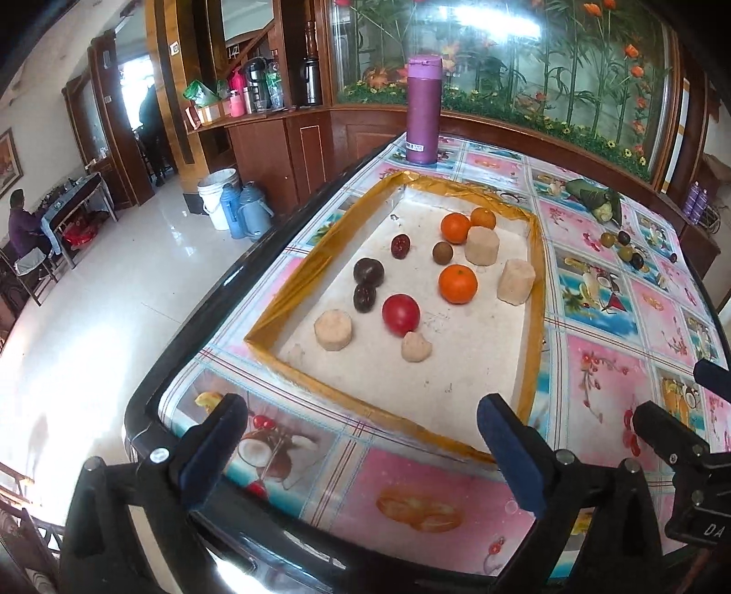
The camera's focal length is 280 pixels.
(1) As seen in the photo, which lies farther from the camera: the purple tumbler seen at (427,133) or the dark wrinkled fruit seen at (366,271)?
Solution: The purple tumbler
